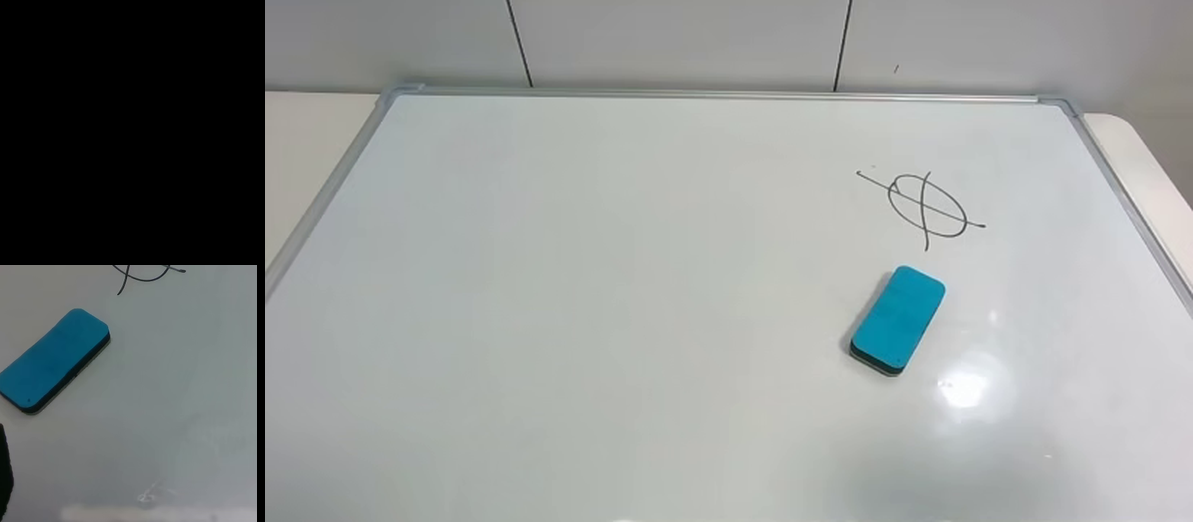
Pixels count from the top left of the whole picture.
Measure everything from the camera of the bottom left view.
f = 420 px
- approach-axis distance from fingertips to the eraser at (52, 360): 27.1 cm
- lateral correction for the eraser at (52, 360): Left
